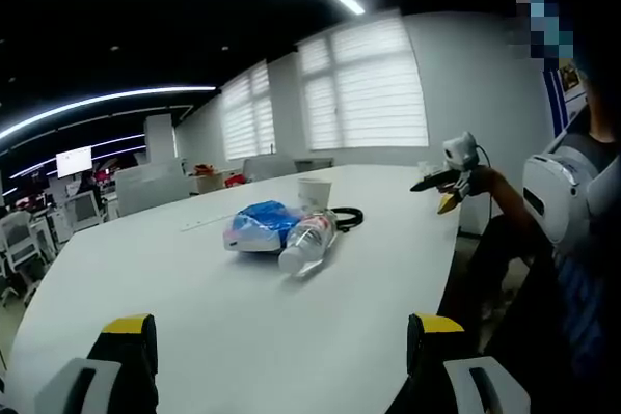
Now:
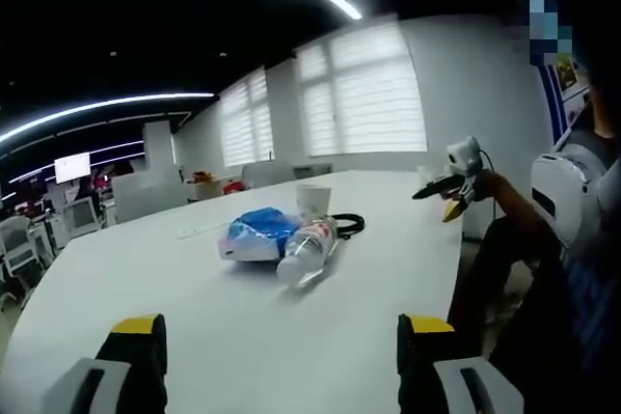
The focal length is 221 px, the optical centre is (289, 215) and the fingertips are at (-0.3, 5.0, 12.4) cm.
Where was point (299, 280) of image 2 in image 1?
[299, 270]
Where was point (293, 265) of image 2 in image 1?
[294, 255]
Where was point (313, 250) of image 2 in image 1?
[313, 242]
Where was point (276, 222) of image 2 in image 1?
[278, 215]
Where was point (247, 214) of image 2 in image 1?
[250, 207]
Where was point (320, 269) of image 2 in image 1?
[319, 259]
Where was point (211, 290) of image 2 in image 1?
[213, 280]
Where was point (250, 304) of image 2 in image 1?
[251, 295]
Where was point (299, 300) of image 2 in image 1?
[299, 290]
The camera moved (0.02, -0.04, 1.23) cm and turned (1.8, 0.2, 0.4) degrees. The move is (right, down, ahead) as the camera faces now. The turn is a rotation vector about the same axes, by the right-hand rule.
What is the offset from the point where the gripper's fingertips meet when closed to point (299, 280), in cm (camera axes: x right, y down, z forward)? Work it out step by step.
In image 1: (299, 270)
Lens distortion: small
With the camera's turn undone = (299, 270) rotated by (-1.8, -0.2, -0.4) degrees = (299, 277)
Disparity in y = 277 − 280 = -3 px, too small to triangulate
Depth ≈ 26.2 cm
Right of the camera ≈ 1.3 cm
Down from the camera ≈ 8.0 cm
From the fingertips = (right, down, depth) − fingertips = (1.3, 8.0, 26.2) − (-0.3, 5.0, 12.4) = (1.6, 3.0, 13.8) cm
Is that point where the fingertips would close? no
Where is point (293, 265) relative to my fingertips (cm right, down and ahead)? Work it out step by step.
In image 1: (294, 255)
Lens distortion: small
With the camera's turn undone = (294, 255) rotated by (-1.8, -0.2, -0.4) degrees = (294, 262)
Disparity in y = 262 − 265 = -3 px, too small to triangulate
Depth ≈ 25.8 cm
Right of the camera ≈ 0.5 cm
Down from the camera ≈ 6.0 cm
From the fingertips = (right, down, depth) − fingertips = (0.5, 6.0, 25.8) − (-0.3, 5.0, 12.4) = (0.8, 1.0, 13.4) cm
Is that point where the fingertips would close? no
